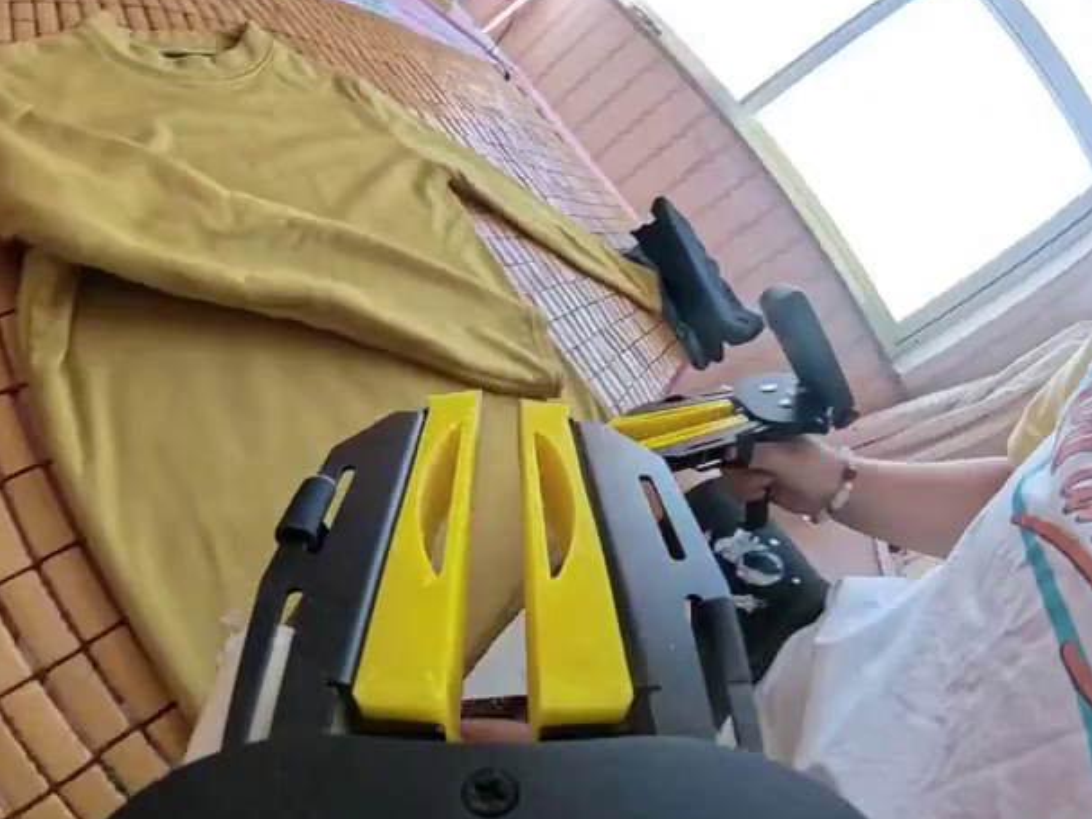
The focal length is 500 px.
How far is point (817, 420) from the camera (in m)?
0.32
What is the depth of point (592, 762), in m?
0.05
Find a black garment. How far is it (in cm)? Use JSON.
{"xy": [698, 303], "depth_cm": 86.0}
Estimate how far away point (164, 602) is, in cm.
16.3
